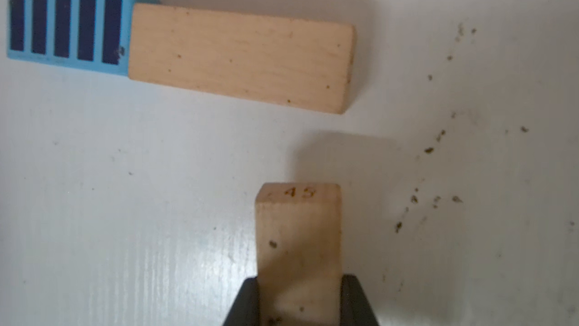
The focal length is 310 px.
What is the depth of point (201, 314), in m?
0.125
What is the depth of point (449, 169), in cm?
10.2
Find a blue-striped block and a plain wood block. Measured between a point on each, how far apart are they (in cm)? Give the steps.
Blue-striped block: at (67, 20), depth ≈ 11.1 cm
Plain wood block: at (261, 57), depth ≈ 9.7 cm
Difference in the image plane ≈ 7.4 cm
Depth difference = 11.1 − 9.7 = 1.4 cm
Straight-line distance = √(difference in the image plane² + depth difference²) = √(7.4² + 1.4²) = 7.5 cm
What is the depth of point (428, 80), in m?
0.101
